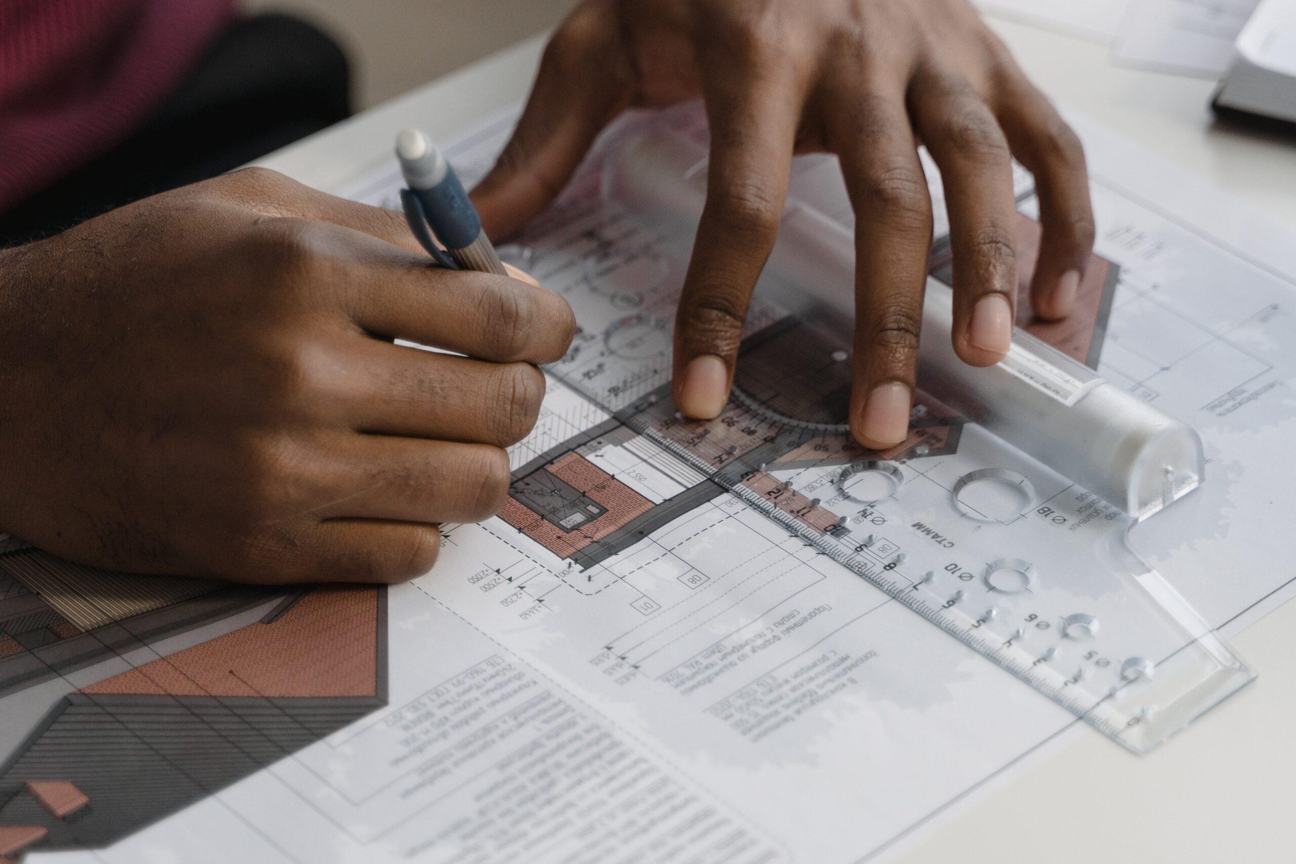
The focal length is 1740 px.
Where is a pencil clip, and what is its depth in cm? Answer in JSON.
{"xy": [422, 228], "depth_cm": 36.1}
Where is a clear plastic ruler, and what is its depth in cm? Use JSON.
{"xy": [905, 495], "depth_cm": 40.0}
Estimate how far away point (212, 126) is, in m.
0.555
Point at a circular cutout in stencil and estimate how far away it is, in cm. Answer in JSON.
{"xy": [993, 495], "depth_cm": 39.9}
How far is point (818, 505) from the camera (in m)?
0.399
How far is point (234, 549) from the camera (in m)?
0.374
